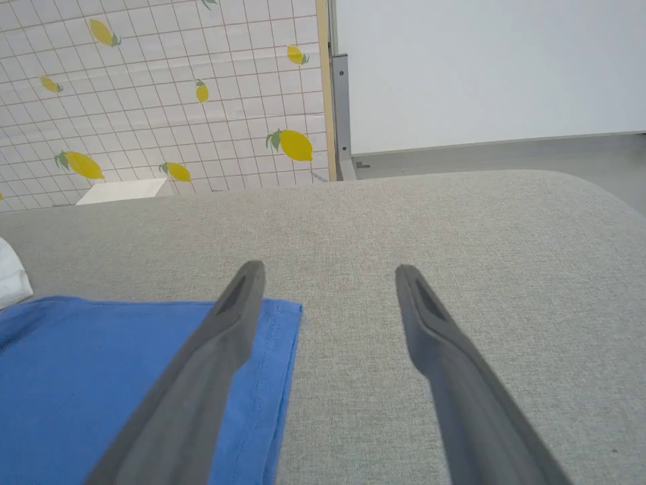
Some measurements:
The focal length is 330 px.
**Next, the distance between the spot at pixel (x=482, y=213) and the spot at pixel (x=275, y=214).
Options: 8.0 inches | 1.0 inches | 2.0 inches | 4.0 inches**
8.0 inches

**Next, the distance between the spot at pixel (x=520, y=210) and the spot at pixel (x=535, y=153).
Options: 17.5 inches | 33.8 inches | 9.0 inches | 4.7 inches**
33.8 inches

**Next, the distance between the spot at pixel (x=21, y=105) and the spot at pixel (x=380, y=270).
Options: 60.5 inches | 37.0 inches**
37.0 inches

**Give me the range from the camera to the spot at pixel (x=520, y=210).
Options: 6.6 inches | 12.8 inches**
12.8 inches

